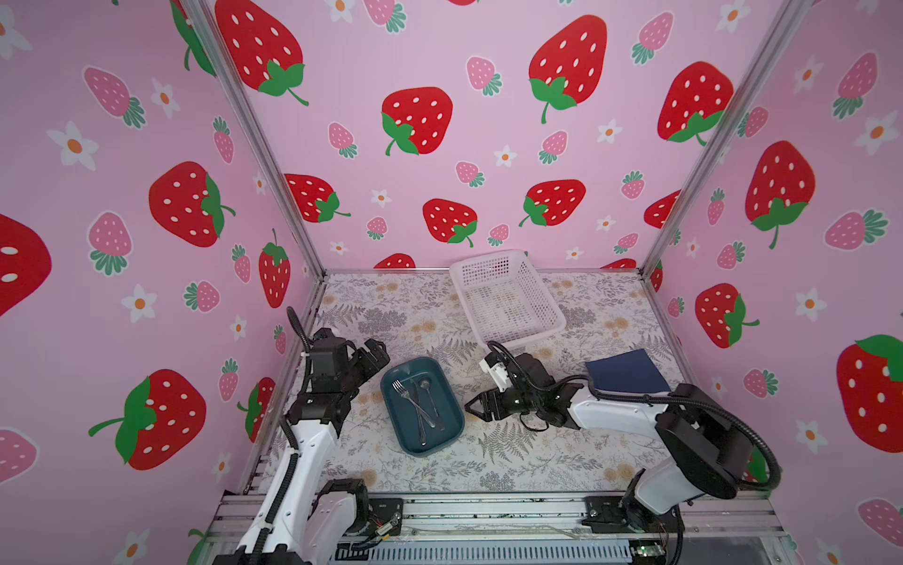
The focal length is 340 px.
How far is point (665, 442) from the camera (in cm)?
47.3
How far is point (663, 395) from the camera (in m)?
0.510
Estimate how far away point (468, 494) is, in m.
0.786
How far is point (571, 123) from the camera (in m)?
0.894
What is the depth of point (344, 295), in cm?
117.7
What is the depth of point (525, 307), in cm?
113.2
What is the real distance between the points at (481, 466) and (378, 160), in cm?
85.3
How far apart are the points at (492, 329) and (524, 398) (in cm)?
36.3
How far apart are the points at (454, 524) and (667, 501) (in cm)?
42.5
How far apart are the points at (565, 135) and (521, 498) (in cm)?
91.7
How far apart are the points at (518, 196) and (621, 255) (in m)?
0.461
